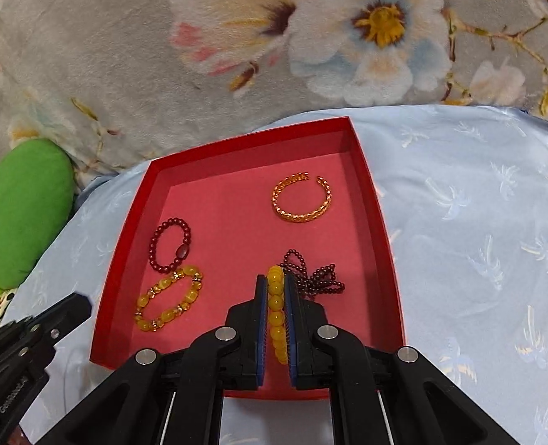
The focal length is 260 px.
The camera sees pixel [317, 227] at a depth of 23.3 cm.
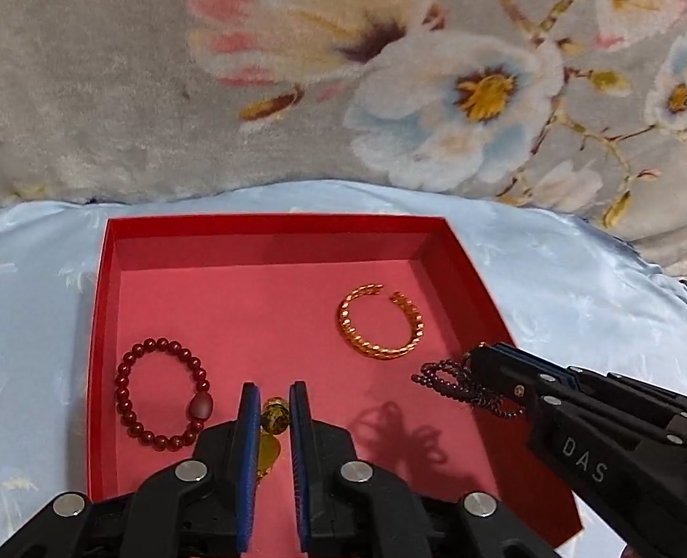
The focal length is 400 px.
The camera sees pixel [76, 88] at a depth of 23.3 cm.
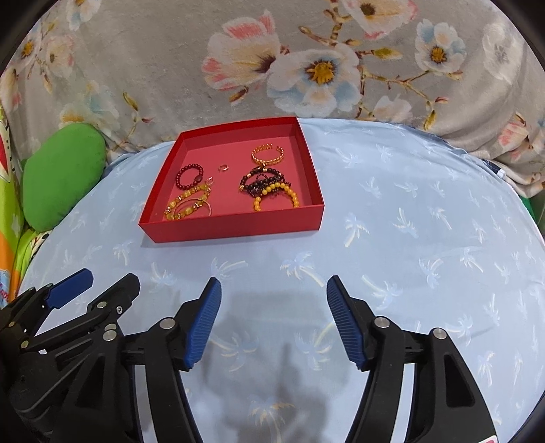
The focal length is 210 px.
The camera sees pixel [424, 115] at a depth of 40.4 cm.
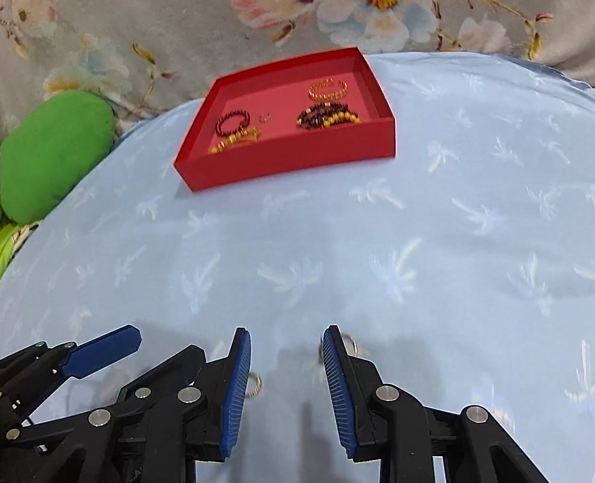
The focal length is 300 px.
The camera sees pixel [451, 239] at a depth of 21.4 cm.
